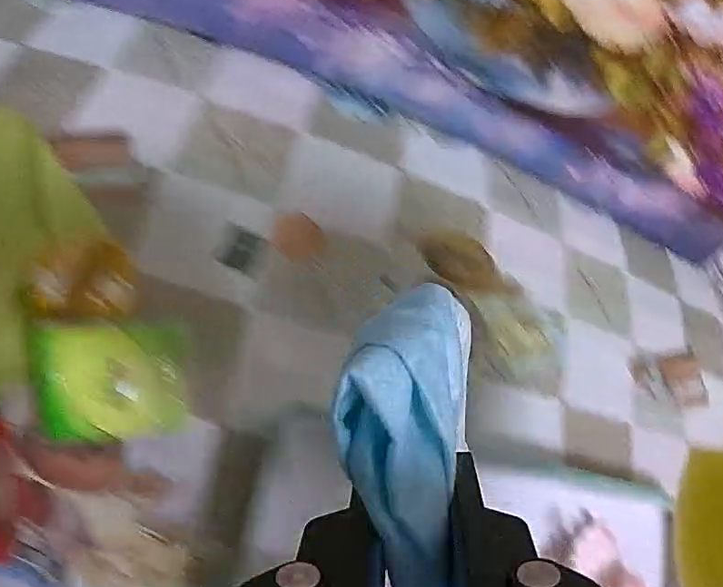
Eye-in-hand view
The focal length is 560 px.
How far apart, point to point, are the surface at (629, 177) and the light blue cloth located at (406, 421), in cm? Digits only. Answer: 37.1
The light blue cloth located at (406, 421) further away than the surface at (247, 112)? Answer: nope
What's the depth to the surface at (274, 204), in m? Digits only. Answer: 0.306
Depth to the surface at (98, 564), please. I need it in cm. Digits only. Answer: 19.8
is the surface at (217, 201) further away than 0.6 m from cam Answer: nope
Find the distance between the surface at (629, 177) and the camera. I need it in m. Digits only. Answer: 0.397
